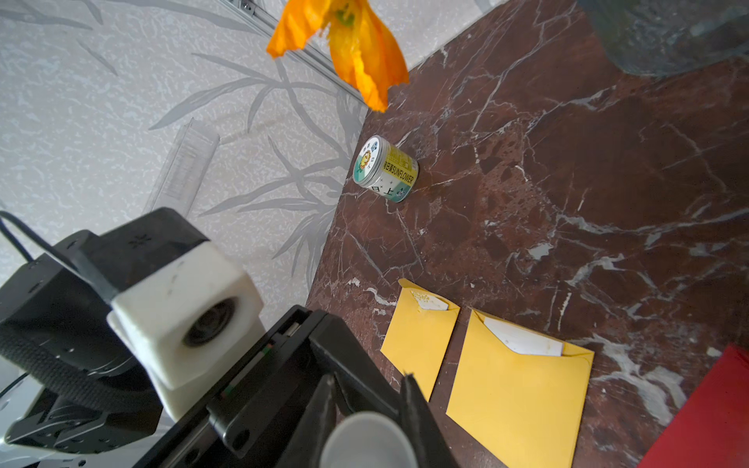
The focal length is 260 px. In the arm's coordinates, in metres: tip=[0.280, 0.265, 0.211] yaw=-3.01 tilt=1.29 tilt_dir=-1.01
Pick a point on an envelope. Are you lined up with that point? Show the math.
Envelope: at (519, 395)
Where the gripper would land if lowered vertically: (367, 386)
Gap right in the image ≈ -0.055 m, ignoring height (the point only appears right of the landing spot because of the viewpoint)
Gap up in the image ≈ 0.012 m, ignoring height (the point only appears below the landing spot because of the viewpoint)
Image right, in the arm's axes = (cos(yaw), sin(yaw)) = (cos(-3.01), sin(-3.01)) = (-0.991, -0.131)
Image up, in the arm's axes = (-sin(yaw), cos(yaw)) = (0.131, -0.991)
Move = gap right × image right + gap up × image up = -0.055 × (-0.991, -0.131) + 0.012 × (0.131, -0.991) = (0.056, -0.005) m
Target = tip + move = (0.280, 0.265) + (0.056, -0.005) = (0.336, 0.260) m
Distance to move = √(0.056² + (-0.005)²) = 0.056 m
Lined up (within 0.02 m)? 0.056 ≥ 0.02, so no
